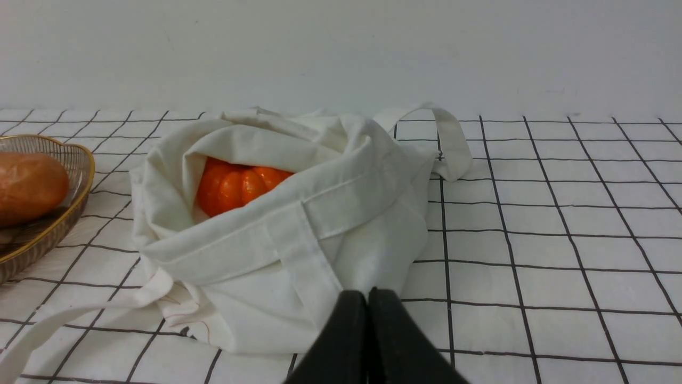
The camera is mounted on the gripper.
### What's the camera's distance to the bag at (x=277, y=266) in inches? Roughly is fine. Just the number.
11

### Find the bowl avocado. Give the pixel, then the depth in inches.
not in this picture

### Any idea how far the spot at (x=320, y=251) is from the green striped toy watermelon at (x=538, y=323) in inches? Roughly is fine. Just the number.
not in view

